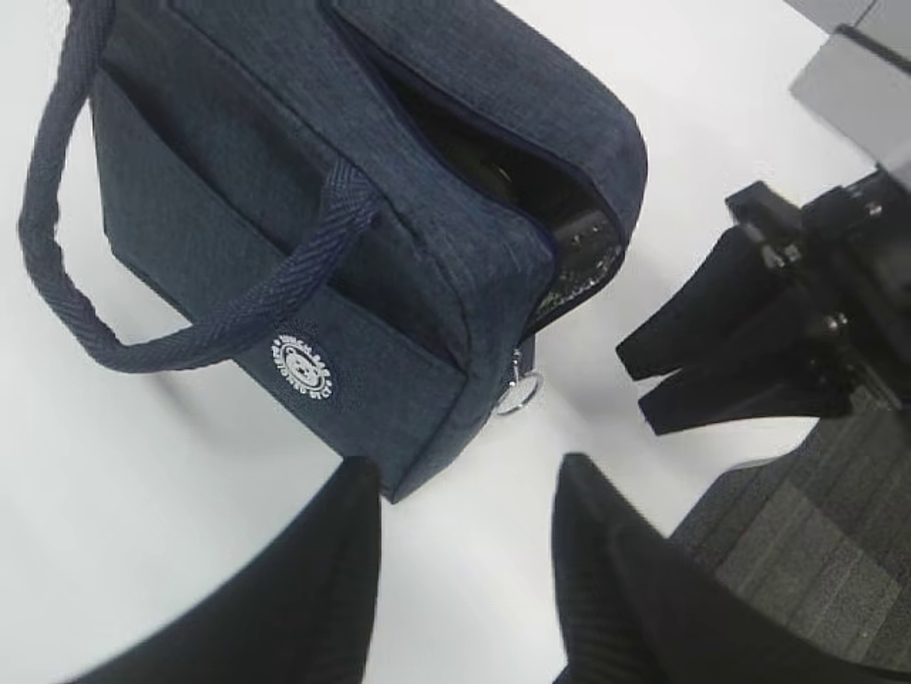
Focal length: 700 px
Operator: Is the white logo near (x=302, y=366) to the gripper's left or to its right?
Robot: left
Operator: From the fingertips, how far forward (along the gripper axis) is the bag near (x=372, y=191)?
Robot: about 11.7 cm
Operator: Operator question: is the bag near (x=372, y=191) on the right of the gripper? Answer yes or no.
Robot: no
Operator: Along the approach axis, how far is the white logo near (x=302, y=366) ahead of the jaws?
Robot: about 18.7 cm
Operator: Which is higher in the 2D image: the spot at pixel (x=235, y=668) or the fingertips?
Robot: the fingertips
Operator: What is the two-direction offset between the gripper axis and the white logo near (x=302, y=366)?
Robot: 7.3 cm to the left; 5.7 cm down
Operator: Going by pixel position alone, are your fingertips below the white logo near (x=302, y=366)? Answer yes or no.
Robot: yes
